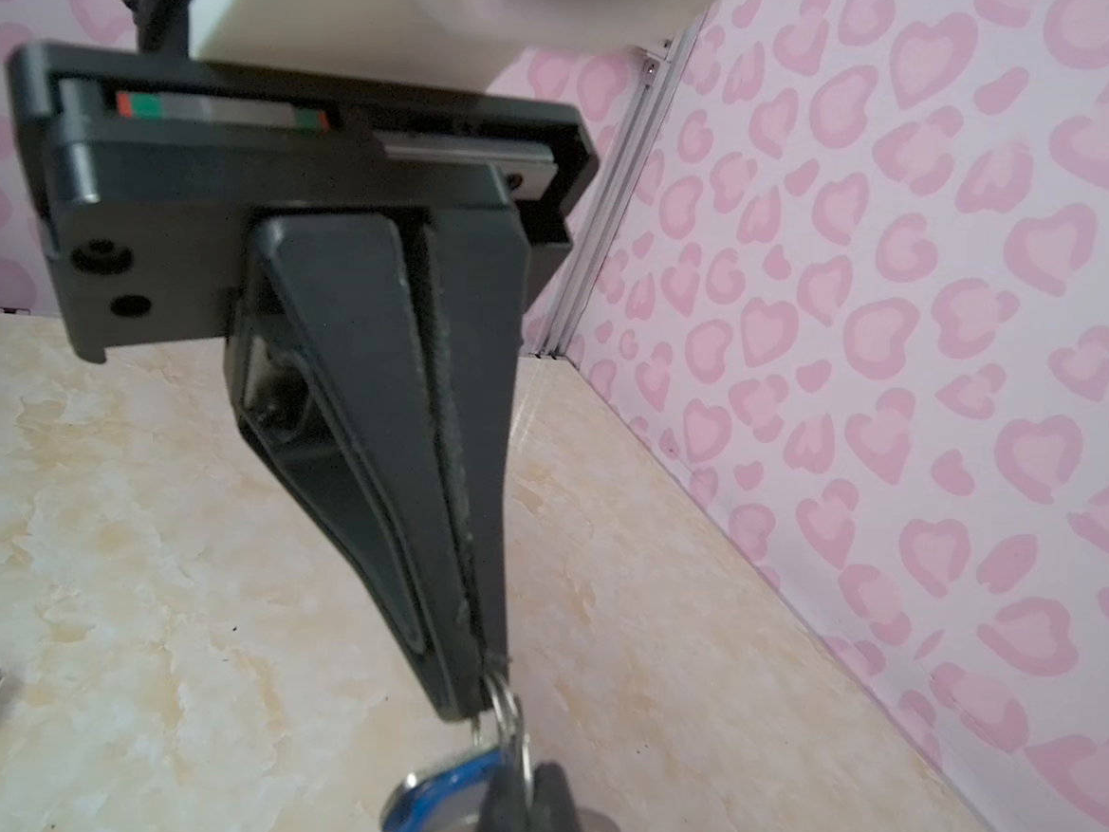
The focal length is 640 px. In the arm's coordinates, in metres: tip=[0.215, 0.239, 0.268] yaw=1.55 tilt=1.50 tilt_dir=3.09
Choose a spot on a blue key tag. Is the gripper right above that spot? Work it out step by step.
Blue key tag: at (446, 787)
Spot straight below the gripper: below the image
Offset right in the image ≈ -0.006 m
Offset up in the image ≈ 0.010 m
Image right, in the arm's axes = (cos(yaw), sin(yaw)) = (cos(1.55), sin(1.55)) = (0.021, 1.000)
Image up, in the arm's axes = (-sin(yaw), cos(yaw)) = (-1.000, 0.021)
Move = offset right × image right + offset up × image up = -0.006 × (0.021, 1.000) + 0.010 × (-1.000, 0.021) = (-0.010, -0.006) m
Target = tip + move = (0.215, 0.239) + (-0.010, -0.006) = (0.205, 0.233) m
Length of the move = √((-0.010)² + (-0.006)²) = 0.012 m
Lined up (within 0.02 m)? 0.012 < 0.02, so yes
